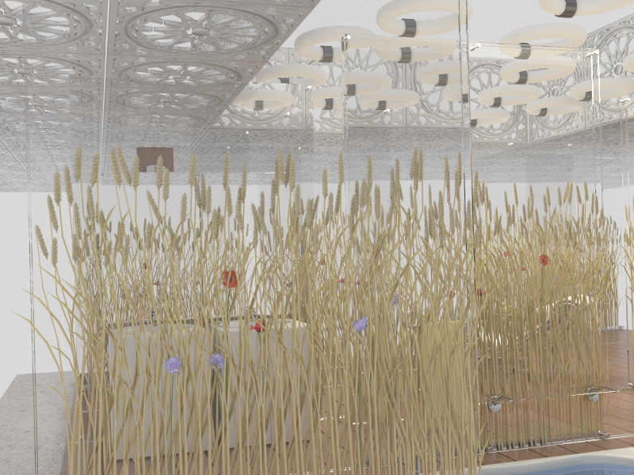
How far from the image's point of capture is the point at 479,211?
4476mm

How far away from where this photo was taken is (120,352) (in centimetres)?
259

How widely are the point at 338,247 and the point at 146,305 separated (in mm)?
799

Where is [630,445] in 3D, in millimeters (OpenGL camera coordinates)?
(2020, -1342, -4582)

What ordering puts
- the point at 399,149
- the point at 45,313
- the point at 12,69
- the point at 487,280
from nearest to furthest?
the point at 45,313 → the point at 399,149 → the point at 487,280 → the point at 12,69

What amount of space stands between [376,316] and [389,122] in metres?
0.81

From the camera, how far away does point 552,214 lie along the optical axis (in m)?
4.64

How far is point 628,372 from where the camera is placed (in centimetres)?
639

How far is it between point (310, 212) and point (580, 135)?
8.70ft

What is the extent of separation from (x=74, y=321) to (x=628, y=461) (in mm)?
3458

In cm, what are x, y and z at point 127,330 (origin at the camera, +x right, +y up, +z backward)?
(-71, -35, -260)

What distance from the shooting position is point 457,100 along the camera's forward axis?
304cm

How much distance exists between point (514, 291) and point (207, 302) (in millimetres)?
2503

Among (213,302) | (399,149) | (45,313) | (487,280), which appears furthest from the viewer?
(487,280)

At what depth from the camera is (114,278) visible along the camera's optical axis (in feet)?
8.50

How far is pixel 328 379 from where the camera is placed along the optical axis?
9.29 feet

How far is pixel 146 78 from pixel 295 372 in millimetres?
1276

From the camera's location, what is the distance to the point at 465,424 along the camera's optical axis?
301 cm

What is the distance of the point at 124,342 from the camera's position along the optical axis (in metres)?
2.59

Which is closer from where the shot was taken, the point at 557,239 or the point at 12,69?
the point at 557,239

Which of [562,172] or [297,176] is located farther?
[562,172]

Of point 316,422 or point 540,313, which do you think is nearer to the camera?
point 316,422

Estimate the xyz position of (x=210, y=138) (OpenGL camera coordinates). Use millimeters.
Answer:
(-413, 385, -2713)
